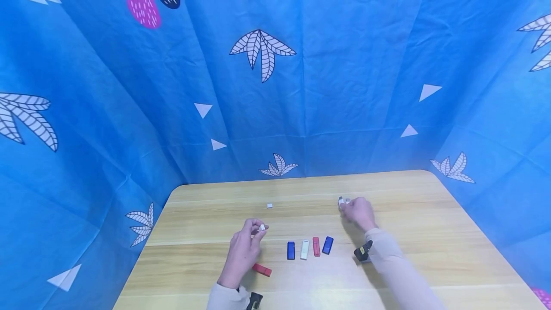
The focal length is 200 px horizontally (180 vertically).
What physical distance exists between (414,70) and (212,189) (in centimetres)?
76.9

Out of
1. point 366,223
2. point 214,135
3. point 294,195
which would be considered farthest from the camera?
point 294,195

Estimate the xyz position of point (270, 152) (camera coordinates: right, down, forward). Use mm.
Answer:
(-29, -10, 719)

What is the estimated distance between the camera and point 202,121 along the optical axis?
61.9cm

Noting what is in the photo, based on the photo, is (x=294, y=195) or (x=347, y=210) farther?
(x=294, y=195)

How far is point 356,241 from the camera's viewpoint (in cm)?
59.5

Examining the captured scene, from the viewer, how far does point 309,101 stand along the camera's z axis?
1.882 feet

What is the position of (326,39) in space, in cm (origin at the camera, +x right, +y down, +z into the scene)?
(10.8, -29.2, 46.1)

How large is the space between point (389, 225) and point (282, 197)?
35.2cm

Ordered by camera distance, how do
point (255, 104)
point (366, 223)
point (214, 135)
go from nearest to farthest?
point (366, 223), point (255, 104), point (214, 135)

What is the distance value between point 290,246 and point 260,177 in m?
0.305

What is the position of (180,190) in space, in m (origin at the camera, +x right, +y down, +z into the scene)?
(-0.394, 0.154, 0.806)

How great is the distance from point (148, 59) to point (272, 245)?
64.1cm

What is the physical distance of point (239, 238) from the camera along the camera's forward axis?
44.4 cm

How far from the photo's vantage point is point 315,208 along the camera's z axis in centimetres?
68.9

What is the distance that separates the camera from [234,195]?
0.771 metres

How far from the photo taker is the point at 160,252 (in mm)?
618

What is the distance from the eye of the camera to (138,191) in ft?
2.096

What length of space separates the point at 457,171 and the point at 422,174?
4.05 inches

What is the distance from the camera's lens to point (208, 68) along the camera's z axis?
1.662ft

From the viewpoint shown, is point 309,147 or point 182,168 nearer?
point 309,147

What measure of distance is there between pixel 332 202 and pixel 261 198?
9.99 inches
